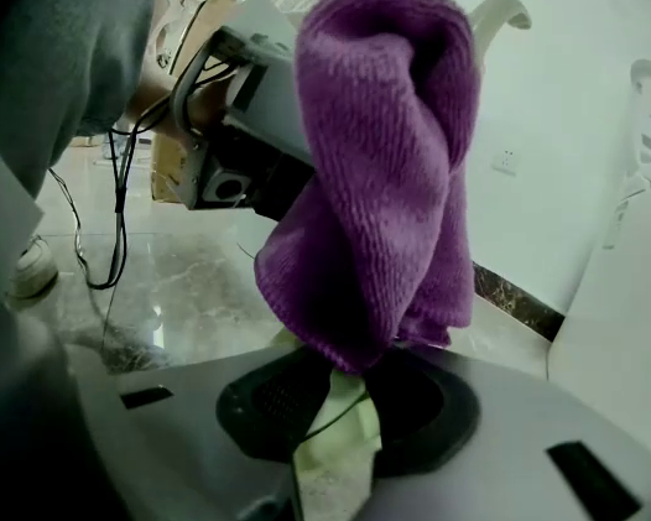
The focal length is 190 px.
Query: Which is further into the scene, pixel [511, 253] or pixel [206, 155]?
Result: pixel [511, 253]
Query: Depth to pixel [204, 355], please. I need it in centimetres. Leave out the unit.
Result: 19.0
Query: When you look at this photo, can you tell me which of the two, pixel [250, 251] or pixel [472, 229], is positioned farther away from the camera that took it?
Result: pixel [472, 229]
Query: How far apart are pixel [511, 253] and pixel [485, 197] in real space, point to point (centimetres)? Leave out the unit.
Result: 19.9
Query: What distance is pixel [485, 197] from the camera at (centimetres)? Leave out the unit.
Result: 45.7
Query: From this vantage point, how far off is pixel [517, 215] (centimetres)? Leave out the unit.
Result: 38.6
